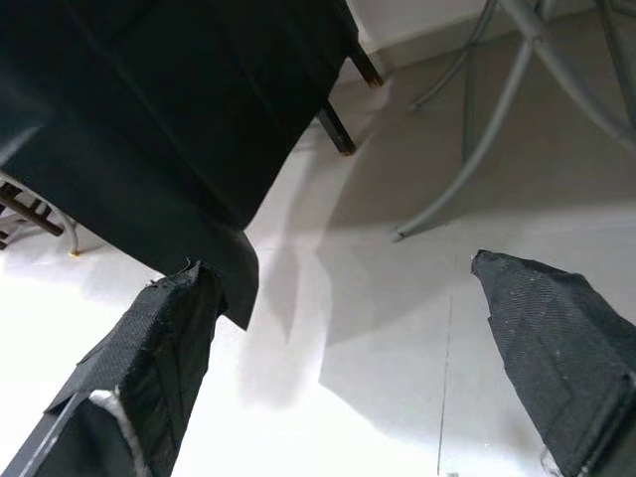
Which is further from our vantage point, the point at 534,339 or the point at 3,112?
the point at 3,112

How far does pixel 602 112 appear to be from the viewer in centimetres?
51.4

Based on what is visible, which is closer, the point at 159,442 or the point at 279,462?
the point at 159,442

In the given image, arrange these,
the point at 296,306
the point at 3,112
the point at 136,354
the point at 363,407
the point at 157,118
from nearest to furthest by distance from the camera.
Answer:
the point at 136,354 → the point at 3,112 → the point at 157,118 → the point at 363,407 → the point at 296,306

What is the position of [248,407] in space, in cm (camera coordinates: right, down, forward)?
(-13.5, 31.0, 73.7)

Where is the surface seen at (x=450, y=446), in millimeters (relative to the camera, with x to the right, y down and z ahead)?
(173, 284, 550)

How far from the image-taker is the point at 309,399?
69.4 centimetres

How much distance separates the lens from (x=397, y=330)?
70.0 cm

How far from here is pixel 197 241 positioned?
55.3 centimetres

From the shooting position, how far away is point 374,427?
0.615 meters

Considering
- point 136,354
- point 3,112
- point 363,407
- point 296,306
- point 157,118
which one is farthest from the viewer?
point 296,306

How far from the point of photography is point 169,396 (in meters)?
0.071

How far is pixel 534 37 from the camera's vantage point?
462 mm

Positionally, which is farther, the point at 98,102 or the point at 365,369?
the point at 365,369

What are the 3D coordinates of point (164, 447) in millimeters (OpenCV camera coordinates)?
(-28, 37, 71)

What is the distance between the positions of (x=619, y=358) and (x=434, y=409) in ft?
1.938

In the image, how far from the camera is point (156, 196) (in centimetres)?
49.9

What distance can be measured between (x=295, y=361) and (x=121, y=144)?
0.480 meters

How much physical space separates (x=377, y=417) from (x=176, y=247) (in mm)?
390

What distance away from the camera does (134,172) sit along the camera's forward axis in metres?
0.475

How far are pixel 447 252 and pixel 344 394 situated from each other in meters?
0.311

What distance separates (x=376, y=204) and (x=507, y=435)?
509mm

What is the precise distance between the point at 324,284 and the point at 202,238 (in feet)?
1.099
